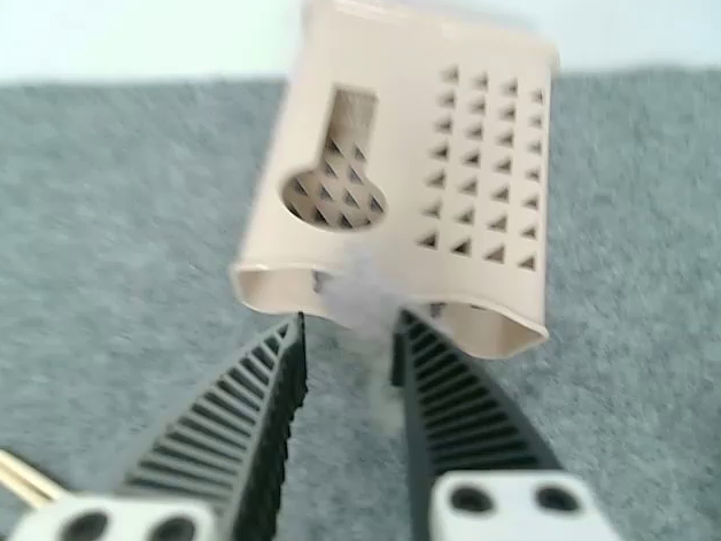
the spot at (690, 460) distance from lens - 0.269 m
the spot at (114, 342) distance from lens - 0.270 m
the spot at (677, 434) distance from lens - 0.270 m
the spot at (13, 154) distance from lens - 0.291 m
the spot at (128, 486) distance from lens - 0.081 m
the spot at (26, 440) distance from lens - 0.261 m
